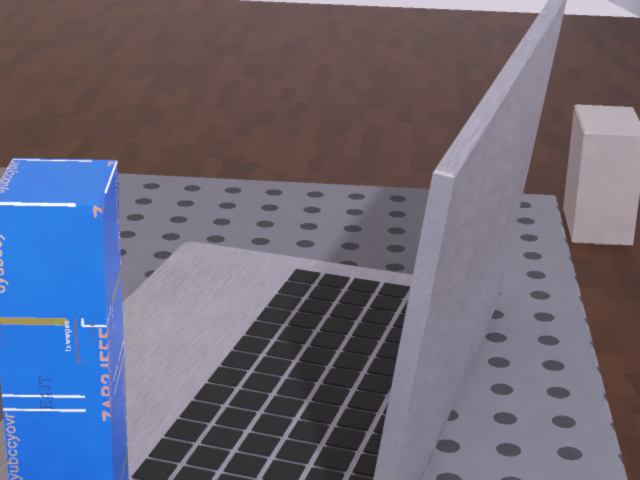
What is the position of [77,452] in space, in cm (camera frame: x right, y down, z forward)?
(-9.1, 8.0, 50.1)

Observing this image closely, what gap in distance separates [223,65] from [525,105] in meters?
3.627

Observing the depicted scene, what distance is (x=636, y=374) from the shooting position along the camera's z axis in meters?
2.441

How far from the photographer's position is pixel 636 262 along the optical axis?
2.905 m

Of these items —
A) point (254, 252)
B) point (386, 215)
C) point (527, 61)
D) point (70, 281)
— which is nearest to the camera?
point (70, 281)

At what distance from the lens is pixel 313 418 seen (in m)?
0.665

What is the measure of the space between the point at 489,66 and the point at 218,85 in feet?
2.959

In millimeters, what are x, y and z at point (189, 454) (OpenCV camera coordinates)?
(-62, 102, 633)

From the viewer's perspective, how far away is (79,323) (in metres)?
0.480

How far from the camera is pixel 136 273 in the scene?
0.846 meters

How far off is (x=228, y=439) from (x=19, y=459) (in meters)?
0.159

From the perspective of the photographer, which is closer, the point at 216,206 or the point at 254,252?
the point at 254,252

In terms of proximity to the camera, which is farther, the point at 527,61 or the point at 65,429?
the point at 527,61

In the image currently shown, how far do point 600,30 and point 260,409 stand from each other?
4309 mm

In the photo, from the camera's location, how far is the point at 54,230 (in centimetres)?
46.5

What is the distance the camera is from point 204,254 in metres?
0.847

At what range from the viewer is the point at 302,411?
67.3 cm

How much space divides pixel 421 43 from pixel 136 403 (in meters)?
3.963

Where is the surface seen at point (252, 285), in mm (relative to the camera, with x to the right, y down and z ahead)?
(-41, 28, 807)

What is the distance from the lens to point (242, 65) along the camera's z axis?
13.896ft

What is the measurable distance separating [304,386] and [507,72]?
206 millimetres

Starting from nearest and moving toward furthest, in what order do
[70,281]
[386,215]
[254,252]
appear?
[70,281], [254,252], [386,215]
